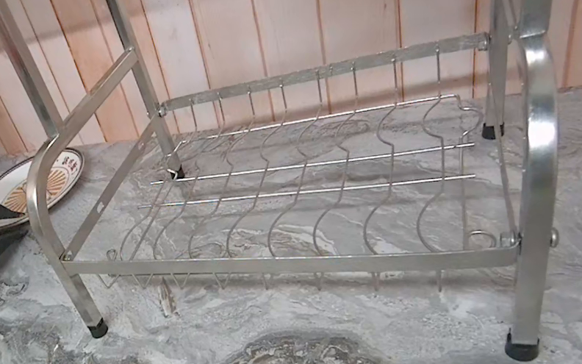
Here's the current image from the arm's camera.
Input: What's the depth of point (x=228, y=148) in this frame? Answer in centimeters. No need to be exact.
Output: ~62 cm
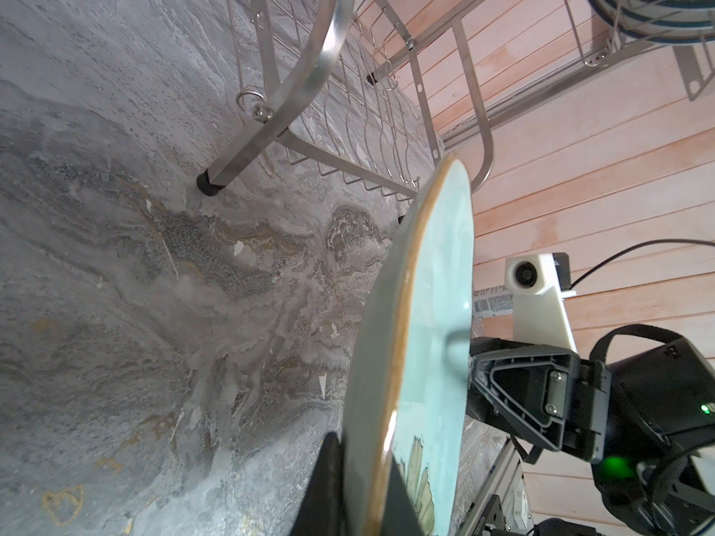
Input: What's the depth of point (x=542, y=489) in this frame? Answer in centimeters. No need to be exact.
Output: ~67 cm
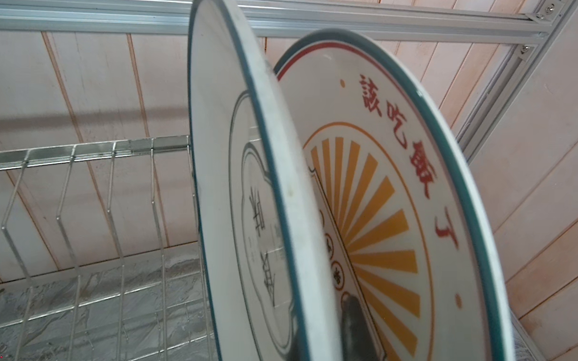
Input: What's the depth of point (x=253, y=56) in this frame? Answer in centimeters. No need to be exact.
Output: ~8 cm
